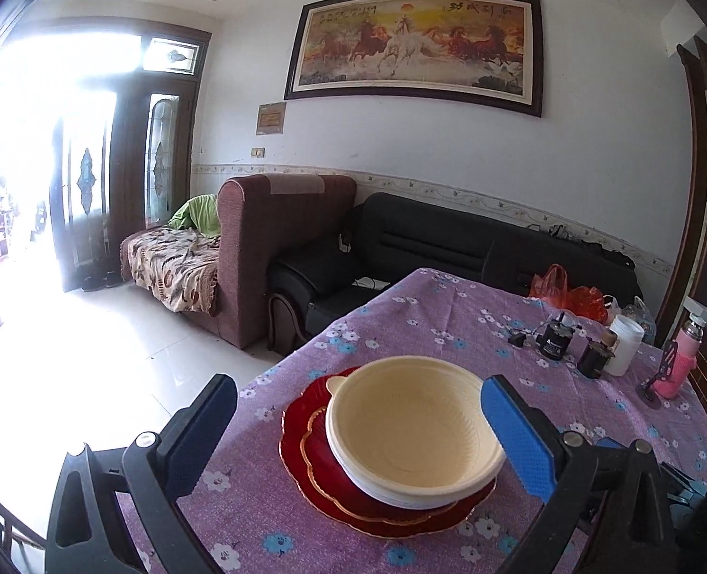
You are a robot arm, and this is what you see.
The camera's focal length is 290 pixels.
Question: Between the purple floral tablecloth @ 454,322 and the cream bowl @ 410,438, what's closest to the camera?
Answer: The cream bowl.

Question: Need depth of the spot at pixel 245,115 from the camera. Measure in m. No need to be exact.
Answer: About 2.28 m.

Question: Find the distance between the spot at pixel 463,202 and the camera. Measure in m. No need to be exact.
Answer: About 1.70 m.

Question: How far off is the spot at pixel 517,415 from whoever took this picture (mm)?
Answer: About 76 mm.

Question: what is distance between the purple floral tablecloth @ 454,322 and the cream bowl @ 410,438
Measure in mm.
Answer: About 369 mm.

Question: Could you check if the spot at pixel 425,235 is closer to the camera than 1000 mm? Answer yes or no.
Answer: No.

